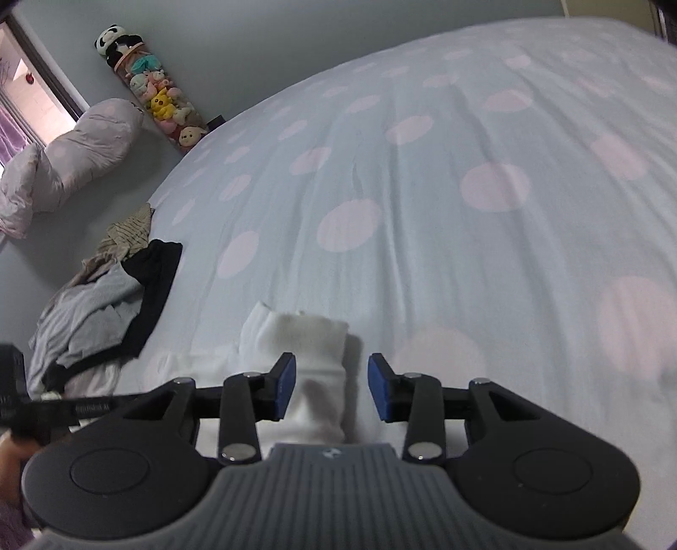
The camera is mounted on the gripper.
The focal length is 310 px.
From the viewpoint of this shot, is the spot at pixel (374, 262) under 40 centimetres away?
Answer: Yes.
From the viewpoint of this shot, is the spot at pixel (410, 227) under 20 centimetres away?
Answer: No.
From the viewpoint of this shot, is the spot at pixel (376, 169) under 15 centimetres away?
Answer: No.
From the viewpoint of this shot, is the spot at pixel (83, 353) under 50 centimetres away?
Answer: Yes.
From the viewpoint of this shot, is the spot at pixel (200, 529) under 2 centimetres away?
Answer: No.
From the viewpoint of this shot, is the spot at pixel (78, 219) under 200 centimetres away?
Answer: Yes.
